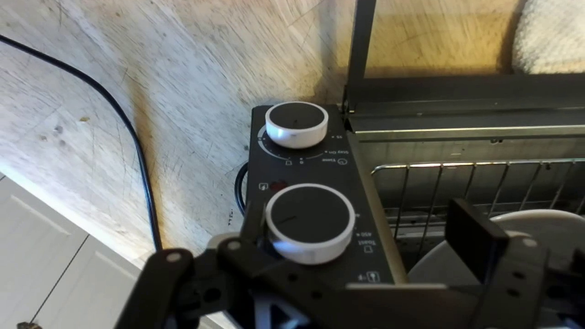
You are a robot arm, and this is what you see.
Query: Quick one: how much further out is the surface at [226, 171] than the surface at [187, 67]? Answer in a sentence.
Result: That's about 2.1 in.
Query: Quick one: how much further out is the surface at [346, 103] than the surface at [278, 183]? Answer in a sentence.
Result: That's about 2.3 in.
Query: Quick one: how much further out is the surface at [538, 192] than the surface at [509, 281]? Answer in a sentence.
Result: That's about 9.2 in.
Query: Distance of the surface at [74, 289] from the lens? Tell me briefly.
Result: Maybe 46.7 in.
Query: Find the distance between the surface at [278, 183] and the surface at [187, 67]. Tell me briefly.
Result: Looks like 5.4 in.
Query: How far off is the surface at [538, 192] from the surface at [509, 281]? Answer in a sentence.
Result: It's about 11.5 in.
